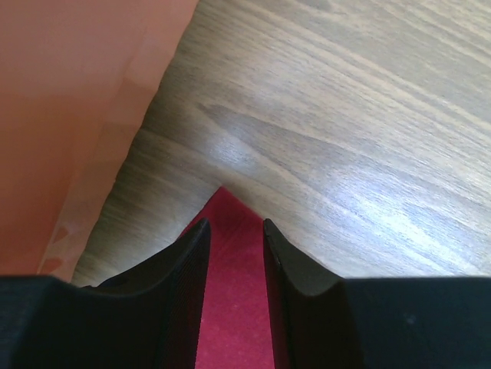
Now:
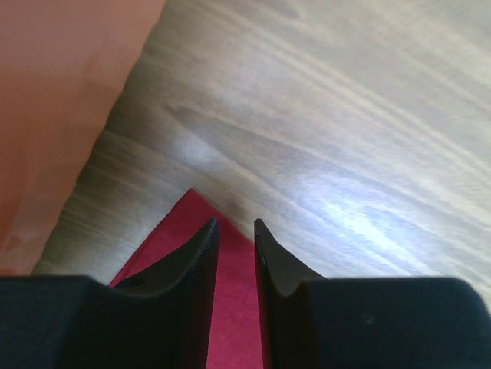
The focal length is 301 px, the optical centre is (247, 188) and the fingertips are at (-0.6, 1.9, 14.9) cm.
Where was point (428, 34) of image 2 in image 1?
[473, 18]
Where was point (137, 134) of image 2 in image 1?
[171, 132]
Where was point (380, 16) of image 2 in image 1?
[418, 2]
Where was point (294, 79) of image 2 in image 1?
[326, 73]
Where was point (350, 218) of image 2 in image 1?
[388, 215]
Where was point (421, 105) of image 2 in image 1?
[466, 94]
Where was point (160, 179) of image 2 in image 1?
[194, 176]
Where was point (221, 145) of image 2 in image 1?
[253, 142]
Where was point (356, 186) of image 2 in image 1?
[394, 182]
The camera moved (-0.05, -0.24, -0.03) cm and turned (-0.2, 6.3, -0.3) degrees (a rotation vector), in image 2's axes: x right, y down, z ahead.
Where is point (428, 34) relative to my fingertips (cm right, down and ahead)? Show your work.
Match in image 1: (473, 18)
Lens distortion: small
With the camera's turn undone = (473, 18) rotated by (0.2, -6.3, 0.3) degrees = (426, 30)
Parallax in y = 30 - 34 = -4 px, too small to triangulate
Depth by eye: about 15.6 cm
Right of the camera = (x - centre x) * depth / focal length = (428 - 247) * 15.6 / 301 = 9.4 cm
Down from the camera = (y - centre y) * depth / focal length = (34 - 188) * 15.6 / 301 = -8.0 cm
From the fingertips = (right, down, depth) - fingertips = (9.4, -8.0, 15.6) - (-0.6, 1.9, 14.9) = (10.0, -9.9, 0.7) cm
Is that point where the fingertips would close? no
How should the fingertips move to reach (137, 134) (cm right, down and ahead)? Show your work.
Match in image 1: (171, 132)
Lens distortion: small
With the camera's turn undone = (171, 132) rotated by (0.2, -6.3, 0.3) degrees = (135, 128)
Parallax in y = 128 - 134 = -6 px, too small to triangulate
Depth by eye: about 15.7 cm
Right of the camera = (x - centre x) * depth / focal length = (137 - 247) * 15.7 / 301 = -5.7 cm
Down from the camera = (y - centre y) * depth / focal length = (134 - 188) * 15.7 / 301 = -2.8 cm
From the fingertips = (right, down, depth) - fingertips = (-5.7, -2.8, 15.7) - (-0.6, 1.9, 14.9) = (-5.1, -4.7, 0.8) cm
Is that point where the fingertips would close? no
